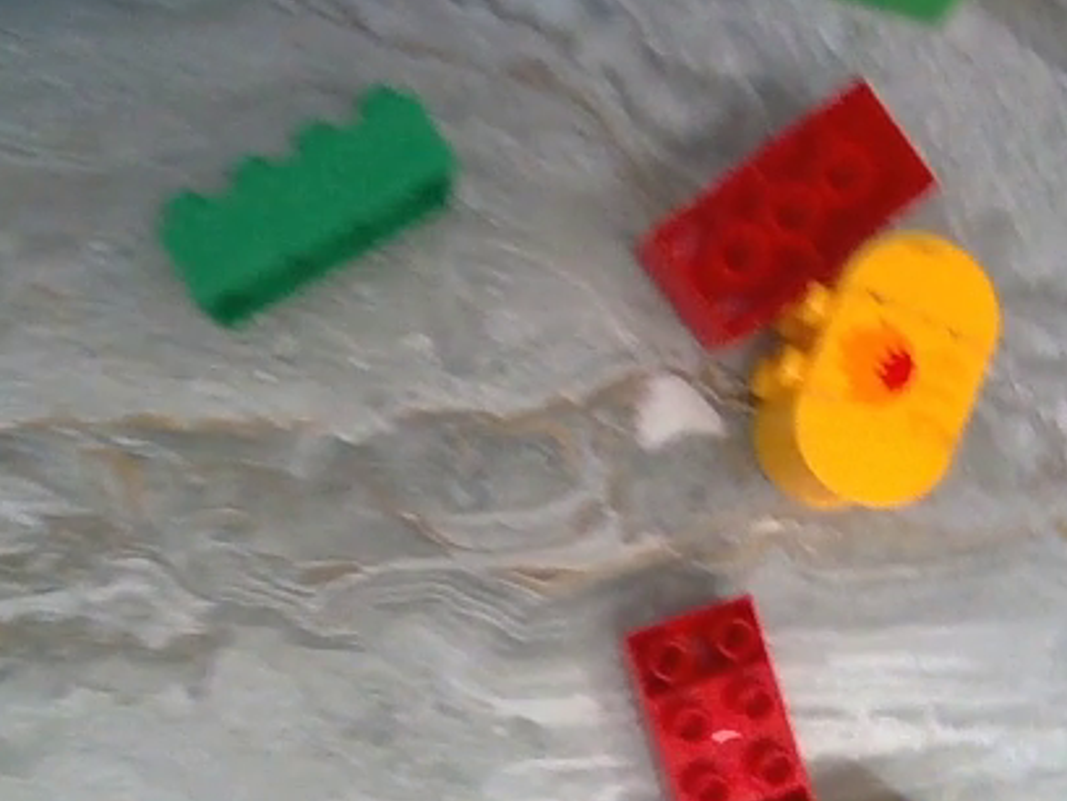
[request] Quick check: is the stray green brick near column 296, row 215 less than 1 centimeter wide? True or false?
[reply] False
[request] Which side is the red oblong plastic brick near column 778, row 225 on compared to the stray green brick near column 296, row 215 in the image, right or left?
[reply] Right
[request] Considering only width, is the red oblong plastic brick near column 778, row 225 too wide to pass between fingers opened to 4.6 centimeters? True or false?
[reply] False
